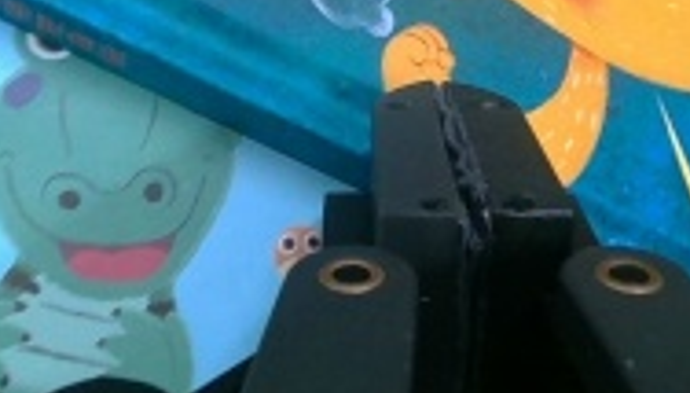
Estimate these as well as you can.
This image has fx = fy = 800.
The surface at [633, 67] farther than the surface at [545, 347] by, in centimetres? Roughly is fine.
It's 5 centimetres farther away.

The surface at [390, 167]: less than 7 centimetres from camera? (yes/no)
No.

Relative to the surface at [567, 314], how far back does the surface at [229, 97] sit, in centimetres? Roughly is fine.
The surface at [229, 97] is 3 centimetres farther back.

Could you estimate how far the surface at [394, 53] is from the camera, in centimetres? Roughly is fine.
Somewhere near 11 centimetres.

